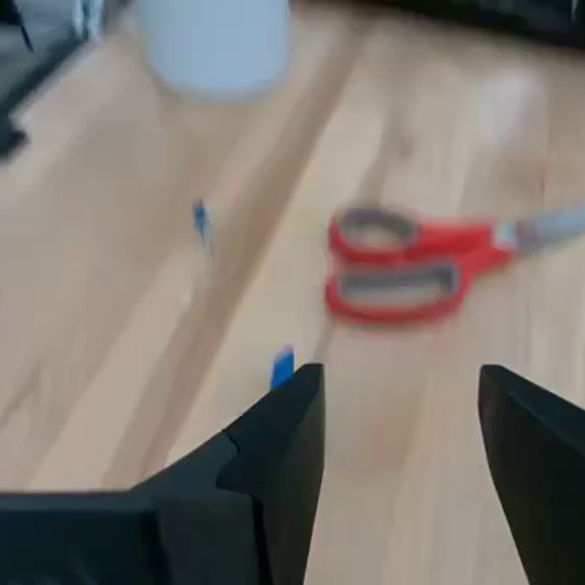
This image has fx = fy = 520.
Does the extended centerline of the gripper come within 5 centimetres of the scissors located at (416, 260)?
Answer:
yes
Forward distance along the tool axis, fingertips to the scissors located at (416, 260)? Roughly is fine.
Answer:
0.16 metres more.
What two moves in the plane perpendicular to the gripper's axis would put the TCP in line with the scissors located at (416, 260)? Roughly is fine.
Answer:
It's 0.02 metres right and 0.02 metres down.
